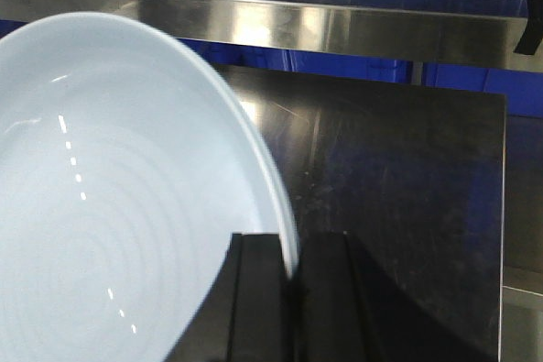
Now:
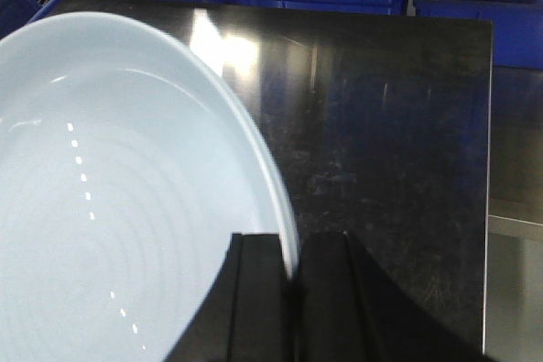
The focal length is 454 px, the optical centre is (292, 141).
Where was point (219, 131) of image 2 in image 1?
moved
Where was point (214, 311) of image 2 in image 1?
on the gripper
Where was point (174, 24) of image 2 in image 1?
hidden
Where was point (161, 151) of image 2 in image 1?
moved
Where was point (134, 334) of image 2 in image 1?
moved
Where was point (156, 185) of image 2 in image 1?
moved
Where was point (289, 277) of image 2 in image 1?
on the gripper
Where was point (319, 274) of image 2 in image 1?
on the gripper
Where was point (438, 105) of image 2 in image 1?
[444, 190]
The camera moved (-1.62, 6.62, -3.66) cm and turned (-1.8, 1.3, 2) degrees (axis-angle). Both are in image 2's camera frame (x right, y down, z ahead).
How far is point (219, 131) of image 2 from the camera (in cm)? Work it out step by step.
In image 1: it moved, so can't triangulate
Depth ≈ 14.8 cm
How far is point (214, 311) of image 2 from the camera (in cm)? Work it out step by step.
In image 1: it moves with the camera, so can't triangulate
Depth ≈ 8.3 cm
